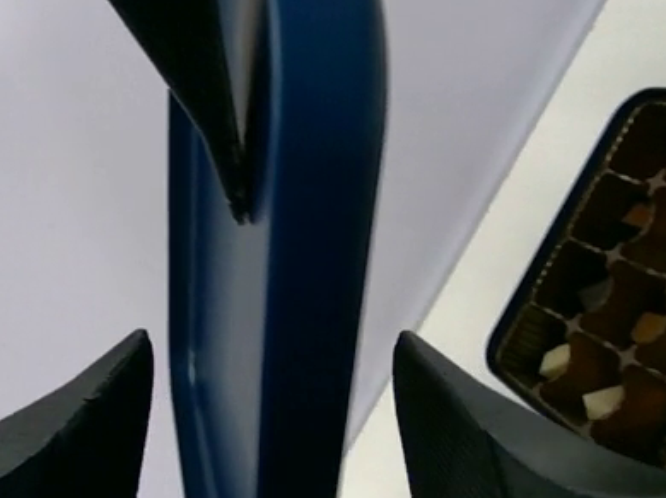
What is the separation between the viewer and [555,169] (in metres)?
0.516

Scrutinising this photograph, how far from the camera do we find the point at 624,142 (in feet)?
1.280

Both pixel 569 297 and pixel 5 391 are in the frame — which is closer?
pixel 569 297

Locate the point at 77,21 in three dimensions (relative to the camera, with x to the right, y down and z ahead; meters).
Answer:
(-0.184, -0.164, 0.475)

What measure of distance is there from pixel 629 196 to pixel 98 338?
409 millimetres

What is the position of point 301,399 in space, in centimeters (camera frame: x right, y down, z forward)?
(-0.4, 2.0, 8.9)

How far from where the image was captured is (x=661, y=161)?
0.385 m

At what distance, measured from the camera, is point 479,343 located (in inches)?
20.13

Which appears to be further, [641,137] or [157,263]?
[157,263]

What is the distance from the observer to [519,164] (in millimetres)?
560

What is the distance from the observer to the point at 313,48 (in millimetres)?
77

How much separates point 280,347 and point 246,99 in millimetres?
73

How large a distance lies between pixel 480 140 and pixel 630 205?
0.670 ft

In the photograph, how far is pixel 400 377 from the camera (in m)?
0.144

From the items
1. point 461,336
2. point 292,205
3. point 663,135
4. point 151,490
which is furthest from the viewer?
point 151,490

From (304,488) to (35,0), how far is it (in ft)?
1.548

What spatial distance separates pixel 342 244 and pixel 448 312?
0.497 metres

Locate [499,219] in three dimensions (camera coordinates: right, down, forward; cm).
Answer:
(13.5, -2.4, 55.6)

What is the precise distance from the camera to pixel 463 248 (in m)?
0.588

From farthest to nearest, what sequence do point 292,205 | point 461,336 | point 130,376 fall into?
point 461,336 > point 130,376 > point 292,205

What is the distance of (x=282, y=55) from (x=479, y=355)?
45.5cm

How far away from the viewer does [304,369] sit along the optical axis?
3.42 inches

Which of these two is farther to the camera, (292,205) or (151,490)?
(151,490)
